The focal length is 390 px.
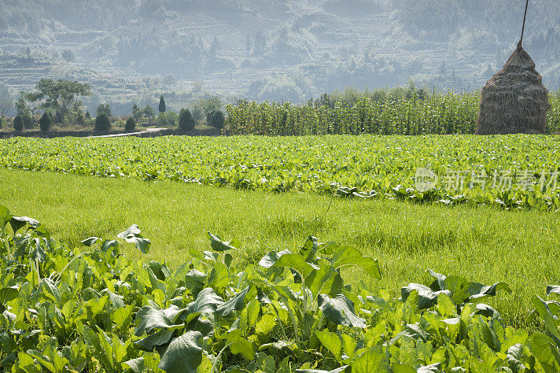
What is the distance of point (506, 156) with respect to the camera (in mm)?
9165

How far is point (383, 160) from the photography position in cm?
928

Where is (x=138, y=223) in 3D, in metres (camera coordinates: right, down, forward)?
(-1.81, 0.46, 4.98)

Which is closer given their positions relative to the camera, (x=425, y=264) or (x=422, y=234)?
(x=425, y=264)

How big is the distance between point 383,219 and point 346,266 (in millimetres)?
2955

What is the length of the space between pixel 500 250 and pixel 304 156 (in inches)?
282

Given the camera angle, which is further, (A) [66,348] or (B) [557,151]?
(B) [557,151]

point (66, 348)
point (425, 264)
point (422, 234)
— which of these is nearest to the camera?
point (66, 348)

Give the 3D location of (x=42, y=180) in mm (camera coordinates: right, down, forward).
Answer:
(-5255, -132, 8599)

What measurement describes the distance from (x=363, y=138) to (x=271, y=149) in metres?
6.95

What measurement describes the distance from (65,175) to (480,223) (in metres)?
9.13

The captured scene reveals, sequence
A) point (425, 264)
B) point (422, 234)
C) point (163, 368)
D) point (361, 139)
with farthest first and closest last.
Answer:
point (361, 139), point (422, 234), point (425, 264), point (163, 368)

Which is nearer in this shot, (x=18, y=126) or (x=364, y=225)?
(x=364, y=225)

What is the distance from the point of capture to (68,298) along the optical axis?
223 centimetres

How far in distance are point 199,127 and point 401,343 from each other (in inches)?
2696

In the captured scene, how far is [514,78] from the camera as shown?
21.1 m

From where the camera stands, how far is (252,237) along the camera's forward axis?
4.19m

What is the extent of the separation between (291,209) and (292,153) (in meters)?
6.69

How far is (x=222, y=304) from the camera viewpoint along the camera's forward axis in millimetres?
1614

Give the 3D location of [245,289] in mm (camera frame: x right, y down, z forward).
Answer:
(-138, 417, 1590)

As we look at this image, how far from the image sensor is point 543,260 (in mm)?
3319

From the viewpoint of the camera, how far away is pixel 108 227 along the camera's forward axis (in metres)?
4.81

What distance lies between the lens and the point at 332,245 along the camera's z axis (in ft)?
6.62
